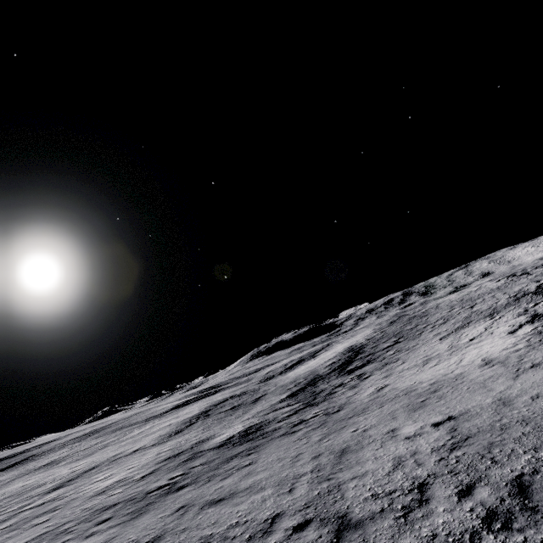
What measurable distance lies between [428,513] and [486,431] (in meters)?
4.09

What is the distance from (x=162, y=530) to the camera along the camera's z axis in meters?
9.05

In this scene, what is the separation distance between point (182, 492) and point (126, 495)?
13.3 ft

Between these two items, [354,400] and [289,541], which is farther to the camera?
[354,400]

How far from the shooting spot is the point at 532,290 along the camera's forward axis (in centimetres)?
2755

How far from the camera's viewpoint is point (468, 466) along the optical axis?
728 cm

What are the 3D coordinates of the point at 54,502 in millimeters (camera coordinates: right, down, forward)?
(-13262, 14144, 16609)

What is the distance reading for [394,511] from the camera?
6582 millimetres

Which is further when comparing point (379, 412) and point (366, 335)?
point (366, 335)

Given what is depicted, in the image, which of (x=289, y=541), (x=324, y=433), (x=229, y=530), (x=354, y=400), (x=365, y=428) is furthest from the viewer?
(x=354, y=400)

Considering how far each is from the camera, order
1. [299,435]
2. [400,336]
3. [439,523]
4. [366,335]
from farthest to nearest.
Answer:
[366,335] > [400,336] > [299,435] > [439,523]

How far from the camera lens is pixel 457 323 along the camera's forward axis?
91.1ft

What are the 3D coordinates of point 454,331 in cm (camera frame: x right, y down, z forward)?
(1744, 570, 2589)

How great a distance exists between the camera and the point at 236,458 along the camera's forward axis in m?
13.7

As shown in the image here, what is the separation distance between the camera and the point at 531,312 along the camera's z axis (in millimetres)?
21547

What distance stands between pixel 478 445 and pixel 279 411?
1565 centimetres

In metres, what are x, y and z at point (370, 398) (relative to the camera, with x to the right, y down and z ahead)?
(6.08, 7.80, 16.70)

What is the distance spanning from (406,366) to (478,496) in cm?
1632

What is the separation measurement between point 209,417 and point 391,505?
25.3m

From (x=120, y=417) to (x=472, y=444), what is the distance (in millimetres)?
79599

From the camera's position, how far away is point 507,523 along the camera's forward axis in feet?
17.2

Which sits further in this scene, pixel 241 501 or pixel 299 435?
pixel 299 435

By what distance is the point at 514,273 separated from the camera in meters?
47.1
